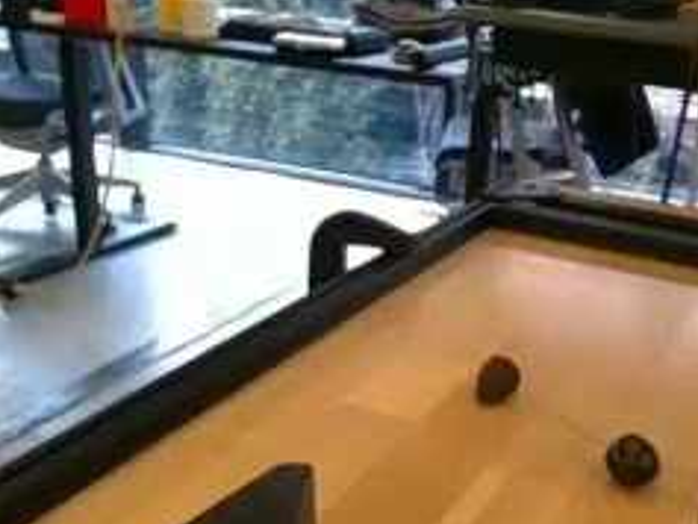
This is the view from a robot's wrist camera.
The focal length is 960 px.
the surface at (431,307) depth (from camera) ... 0.63 metres
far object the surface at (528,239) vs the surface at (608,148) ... the surface at (608,148)
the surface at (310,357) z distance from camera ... 0.55 metres
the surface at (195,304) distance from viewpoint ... 2.81 metres
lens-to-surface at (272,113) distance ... 3.65 metres
